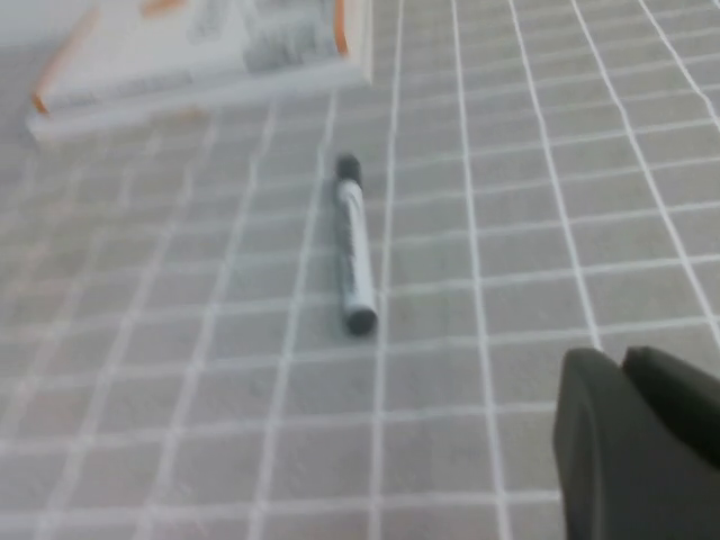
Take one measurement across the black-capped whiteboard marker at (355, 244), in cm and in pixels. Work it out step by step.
Actual size: about 1.6 cm
Edge pixels: (339, 246), (368, 243)
Size in the image = sqrt((368 - 339)^2 + (246 - 243)^2) = 29 px
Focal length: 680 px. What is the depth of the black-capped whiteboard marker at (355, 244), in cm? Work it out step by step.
Distance from the camera = focal length * actual size / size in the image = 680 * 1.6 / 29 = 37.5 cm
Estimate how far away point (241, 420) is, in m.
0.31
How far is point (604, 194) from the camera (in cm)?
37.3
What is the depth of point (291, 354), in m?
0.34
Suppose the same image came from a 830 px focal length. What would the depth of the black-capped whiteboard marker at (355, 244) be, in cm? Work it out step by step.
Distance from the camera = focal length * actual size / size in the image = 830 * 1.6 / 29 = 45.8 cm
